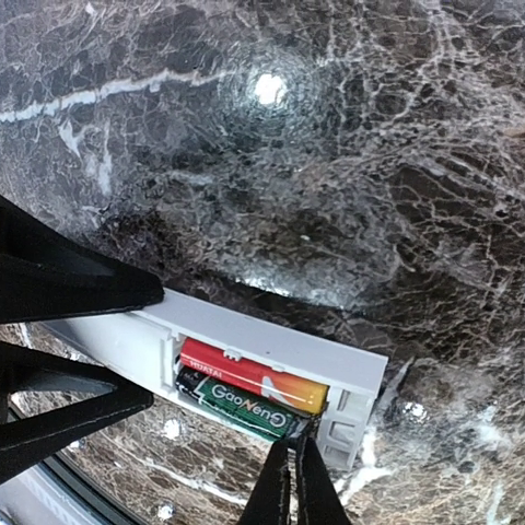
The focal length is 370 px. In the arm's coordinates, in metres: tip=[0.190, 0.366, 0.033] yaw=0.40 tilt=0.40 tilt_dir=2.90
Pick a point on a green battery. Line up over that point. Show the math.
Green battery: at (265, 418)
Spot straight below the gripper: (318, 407)
Gap right in the picture ≈ -0.009 m
Gap up in the picture ≈ 0.009 m, after correcting for the viewing angle (in raw pixels, the point is below the landing spot)
Picture right, in the arm's axes = (cos(yaw), sin(yaw)) = (cos(0.40), sin(0.40)) = (0.921, 0.389)
Picture up, in the arm's axes = (-sin(yaw), cos(yaw)) = (-0.389, 0.921)
Move = gap right * picture right + gap up * picture up = -0.009 * (0.921, 0.389) + 0.009 * (-0.389, 0.921) = (-0.012, 0.005) m
Goal = tip + move = (0.190, 0.366) + (-0.012, 0.005) = (0.178, 0.371) m
Distance to move = sqrt((-0.012)^2 + 0.005^2) = 0.013 m
Lined up to begin with (within 0.02 m)? 0.013 < 0.02, so yes
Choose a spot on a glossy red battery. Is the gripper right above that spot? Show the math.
Glossy red battery: at (287, 388)
Spot straight below the gripper: (318, 407)
Gap right in the picture ≈ -0.003 m
Gap up in the picture ≈ 0.020 m
Picture right, in the arm's axes = (cos(yaw), sin(yaw)) = (cos(0.40), sin(0.40)) = (0.921, 0.389)
Picture up, in the arm's axes = (-sin(yaw), cos(yaw)) = (-0.389, 0.921)
Move = gap right * picture right + gap up * picture up = -0.003 * (0.921, 0.389) + 0.020 * (-0.389, 0.921) = (-0.011, 0.017) m
Goal = tip + move = (0.190, 0.366) + (-0.011, 0.017) = (0.179, 0.383) m
Distance to move = sqrt((-0.011)^2 + 0.017^2) = 0.02025 m
Lined up (within 0.02 m)? 0.02025 >= 0.02, so no
